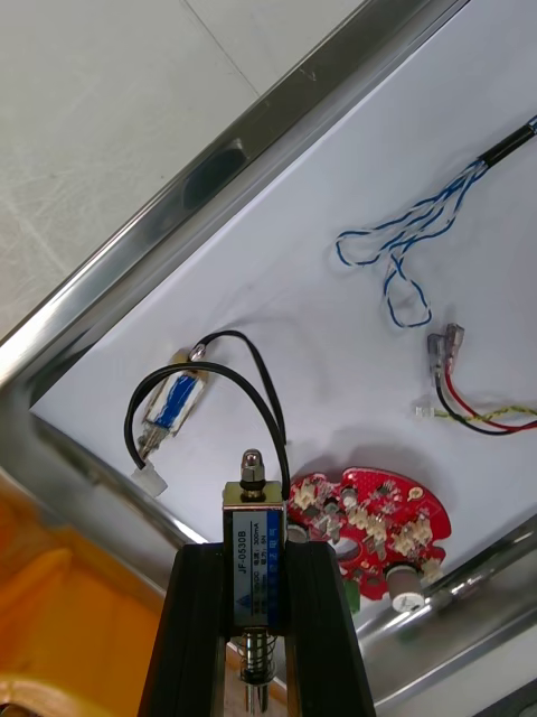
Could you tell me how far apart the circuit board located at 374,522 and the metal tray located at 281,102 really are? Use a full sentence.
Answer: The vector from the circuit board located at 374,522 to the metal tray located at 281,102 has a length of 0.177 m.
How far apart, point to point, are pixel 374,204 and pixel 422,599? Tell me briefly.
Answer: Pixel 374,204 and pixel 422,599 are 0.180 m apart.
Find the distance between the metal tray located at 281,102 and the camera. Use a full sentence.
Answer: The metal tray located at 281,102 sits 0.131 m from the camera.
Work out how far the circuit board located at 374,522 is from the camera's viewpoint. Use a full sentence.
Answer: The circuit board located at 374,522 is at a depth of 0.203 m.
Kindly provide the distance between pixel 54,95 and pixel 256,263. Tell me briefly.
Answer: The distance of pixel 54,95 from pixel 256,263 is about 0.092 m.
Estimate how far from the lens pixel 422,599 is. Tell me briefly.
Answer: Pixel 422,599 lies at roughly 0.205 m from the camera.
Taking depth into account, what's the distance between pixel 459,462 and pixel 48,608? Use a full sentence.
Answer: The real-world distance between pixel 459,462 and pixel 48,608 is approximately 0.192 m.
